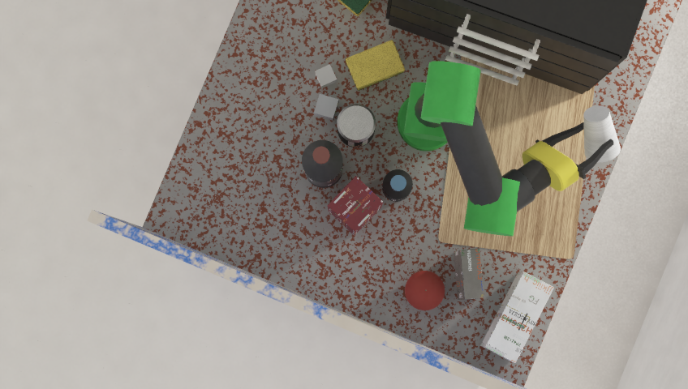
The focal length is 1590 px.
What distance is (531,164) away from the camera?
2.818 m

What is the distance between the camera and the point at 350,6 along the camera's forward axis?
10.209ft

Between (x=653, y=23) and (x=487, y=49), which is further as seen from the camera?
(x=653, y=23)

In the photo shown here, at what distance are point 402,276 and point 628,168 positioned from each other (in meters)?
1.074

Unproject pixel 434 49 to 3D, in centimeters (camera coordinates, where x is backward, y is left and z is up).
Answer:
(-313.9, -17.9, 28.8)

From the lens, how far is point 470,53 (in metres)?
3.114

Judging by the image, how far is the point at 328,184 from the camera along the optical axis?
119.82 inches

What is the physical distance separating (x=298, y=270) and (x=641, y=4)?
0.863 meters

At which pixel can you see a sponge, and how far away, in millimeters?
[375, 65], 3105 millimeters

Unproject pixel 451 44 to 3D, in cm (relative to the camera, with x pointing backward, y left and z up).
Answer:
(-310.3, -21.0, 29.2)

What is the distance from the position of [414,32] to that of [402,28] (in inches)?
1.09

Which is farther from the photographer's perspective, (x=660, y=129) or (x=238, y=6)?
(x=660, y=129)

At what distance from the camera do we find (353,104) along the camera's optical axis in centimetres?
302.4

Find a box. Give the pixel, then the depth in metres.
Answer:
(468, 274), 2.928 metres

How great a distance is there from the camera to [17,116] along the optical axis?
398.6cm

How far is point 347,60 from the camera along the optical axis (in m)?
3.106

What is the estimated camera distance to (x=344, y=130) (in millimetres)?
3018

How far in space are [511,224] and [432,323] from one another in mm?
402

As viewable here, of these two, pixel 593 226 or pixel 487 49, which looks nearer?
pixel 487 49
